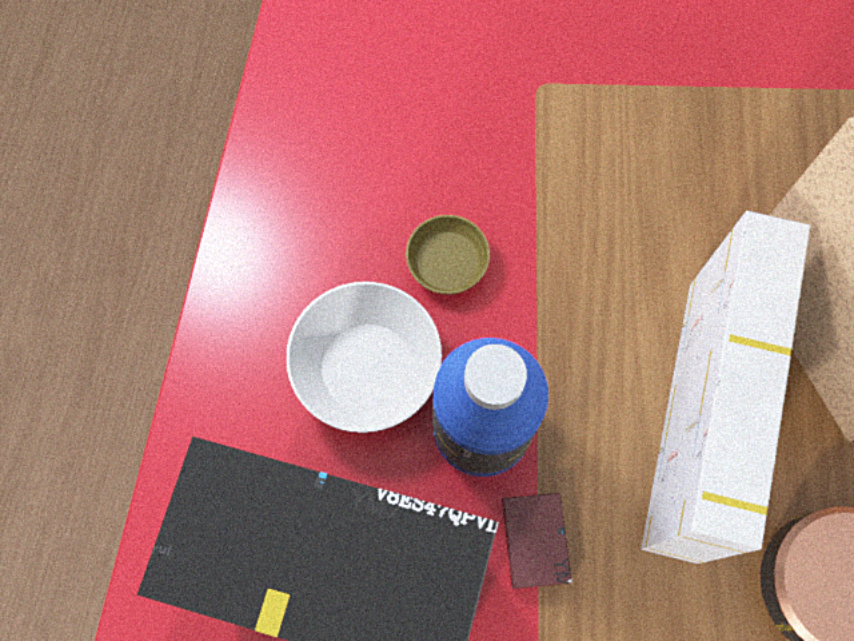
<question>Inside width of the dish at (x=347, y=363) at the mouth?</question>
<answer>9.0 centimeters</answer>
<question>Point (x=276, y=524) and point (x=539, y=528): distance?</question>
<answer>22.4 centimeters</answer>
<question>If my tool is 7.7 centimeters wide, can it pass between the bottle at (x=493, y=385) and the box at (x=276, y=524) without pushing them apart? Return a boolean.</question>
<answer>False</answer>
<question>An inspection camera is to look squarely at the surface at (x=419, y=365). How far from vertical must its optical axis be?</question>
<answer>59 degrees</answer>
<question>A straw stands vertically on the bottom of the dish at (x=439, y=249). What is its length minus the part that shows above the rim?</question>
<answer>1.3 centimeters</answer>
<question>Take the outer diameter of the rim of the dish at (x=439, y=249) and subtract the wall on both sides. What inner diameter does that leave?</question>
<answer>5.1 centimeters</answer>
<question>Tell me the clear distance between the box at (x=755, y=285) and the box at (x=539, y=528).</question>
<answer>4.5 centimeters</answer>
